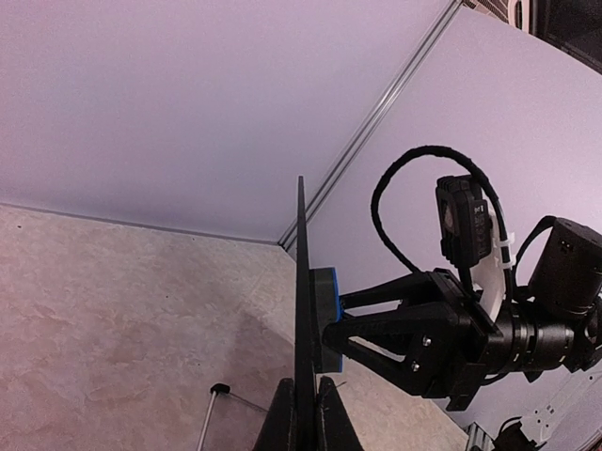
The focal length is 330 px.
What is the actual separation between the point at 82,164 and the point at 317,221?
65.8 cm

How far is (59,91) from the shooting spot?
1.181 ft

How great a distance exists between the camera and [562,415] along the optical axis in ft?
1.198

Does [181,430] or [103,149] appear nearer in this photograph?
[181,430]

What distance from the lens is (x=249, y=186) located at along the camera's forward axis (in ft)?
2.479

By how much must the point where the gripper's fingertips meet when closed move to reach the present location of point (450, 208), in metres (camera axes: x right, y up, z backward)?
(0.086, 0.061, -0.088)

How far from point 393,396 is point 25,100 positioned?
31.94 inches

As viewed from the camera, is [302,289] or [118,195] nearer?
[302,289]

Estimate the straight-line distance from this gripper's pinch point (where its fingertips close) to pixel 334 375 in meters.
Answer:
0.501

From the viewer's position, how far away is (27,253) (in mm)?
329

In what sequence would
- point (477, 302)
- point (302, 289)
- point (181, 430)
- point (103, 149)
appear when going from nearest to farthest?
point (302, 289) → point (477, 302) → point (181, 430) → point (103, 149)

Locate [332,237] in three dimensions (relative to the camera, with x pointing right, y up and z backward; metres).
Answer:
(0.086, -0.031, -0.934)

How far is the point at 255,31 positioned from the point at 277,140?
0.261 meters

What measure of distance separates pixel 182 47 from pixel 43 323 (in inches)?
17.24

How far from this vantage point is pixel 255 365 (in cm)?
45.1

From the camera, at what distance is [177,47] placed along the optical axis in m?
0.445

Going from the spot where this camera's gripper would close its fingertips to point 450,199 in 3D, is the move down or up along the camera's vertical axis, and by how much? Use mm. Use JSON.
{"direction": "up", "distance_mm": 66}

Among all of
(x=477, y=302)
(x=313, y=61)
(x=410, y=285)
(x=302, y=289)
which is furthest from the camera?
(x=313, y=61)

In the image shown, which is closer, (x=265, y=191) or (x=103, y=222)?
(x=103, y=222)

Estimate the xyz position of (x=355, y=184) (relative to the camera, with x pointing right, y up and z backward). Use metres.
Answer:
(0.148, 0.115, -0.911)

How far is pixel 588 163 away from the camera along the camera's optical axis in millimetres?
570

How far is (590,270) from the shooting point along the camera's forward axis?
0.545 ft

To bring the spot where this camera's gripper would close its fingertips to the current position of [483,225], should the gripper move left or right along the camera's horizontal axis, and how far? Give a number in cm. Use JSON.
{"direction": "right", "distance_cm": 10.4}

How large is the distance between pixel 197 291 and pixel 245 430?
25.0cm

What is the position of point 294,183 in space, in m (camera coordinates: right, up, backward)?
(-0.018, 0.110, -0.863)

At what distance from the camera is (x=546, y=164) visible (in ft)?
2.077

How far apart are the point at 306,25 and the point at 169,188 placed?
1.363ft
